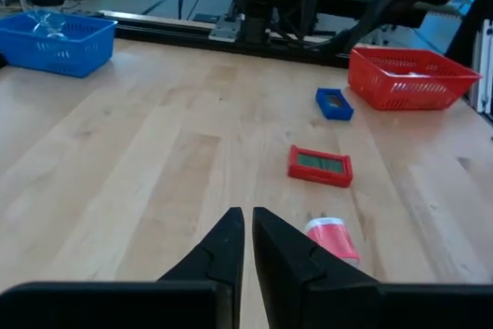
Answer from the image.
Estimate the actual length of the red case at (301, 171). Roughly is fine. Estimated 62 mm.
